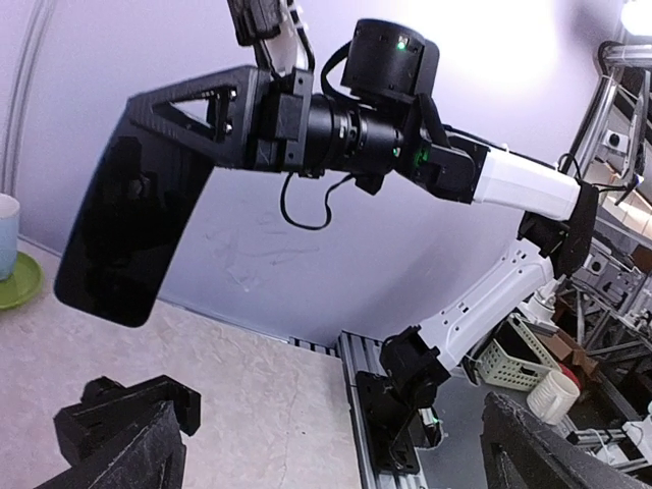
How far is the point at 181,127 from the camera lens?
0.644ft

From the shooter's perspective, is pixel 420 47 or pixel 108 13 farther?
pixel 108 13

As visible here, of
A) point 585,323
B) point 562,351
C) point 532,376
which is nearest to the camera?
point 532,376

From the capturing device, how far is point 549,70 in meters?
0.513

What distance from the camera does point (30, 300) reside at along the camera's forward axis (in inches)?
15.31

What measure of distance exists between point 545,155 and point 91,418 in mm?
725

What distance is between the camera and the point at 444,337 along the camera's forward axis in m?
0.419

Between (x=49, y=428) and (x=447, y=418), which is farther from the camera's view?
(x=447, y=418)

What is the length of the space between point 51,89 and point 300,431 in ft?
2.261

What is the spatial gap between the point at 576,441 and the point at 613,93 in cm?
71.1

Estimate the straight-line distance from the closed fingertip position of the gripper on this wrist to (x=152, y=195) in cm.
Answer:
17.6

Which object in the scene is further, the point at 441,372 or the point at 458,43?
the point at 458,43

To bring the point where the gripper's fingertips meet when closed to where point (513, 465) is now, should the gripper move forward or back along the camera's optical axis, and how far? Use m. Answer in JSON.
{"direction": "back", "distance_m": 0.020}

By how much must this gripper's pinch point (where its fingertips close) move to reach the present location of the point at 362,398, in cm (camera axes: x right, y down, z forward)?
(5.2, 18.3, 41.9)

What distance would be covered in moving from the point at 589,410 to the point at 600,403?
163 mm

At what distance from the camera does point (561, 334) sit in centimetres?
274.8

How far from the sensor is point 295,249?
613 millimetres

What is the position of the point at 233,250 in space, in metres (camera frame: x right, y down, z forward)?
(-0.160, 0.009, 0.605)

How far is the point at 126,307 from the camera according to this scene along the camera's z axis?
0.689 feet

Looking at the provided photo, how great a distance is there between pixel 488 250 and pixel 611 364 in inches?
129.60

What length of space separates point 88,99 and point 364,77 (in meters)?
0.511

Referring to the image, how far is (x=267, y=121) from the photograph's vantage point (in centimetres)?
20.0

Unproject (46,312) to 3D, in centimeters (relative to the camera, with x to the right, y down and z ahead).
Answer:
(-39.1, 9.4, 38.9)

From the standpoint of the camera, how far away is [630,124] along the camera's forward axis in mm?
529

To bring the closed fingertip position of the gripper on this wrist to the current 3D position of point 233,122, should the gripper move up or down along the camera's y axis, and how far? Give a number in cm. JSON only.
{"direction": "up", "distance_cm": 12.4}

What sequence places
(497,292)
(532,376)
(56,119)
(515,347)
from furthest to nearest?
(515,347) > (532,376) > (56,119) > (497,292)

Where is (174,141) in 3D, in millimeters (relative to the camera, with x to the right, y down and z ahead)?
(-92, -63, 198)
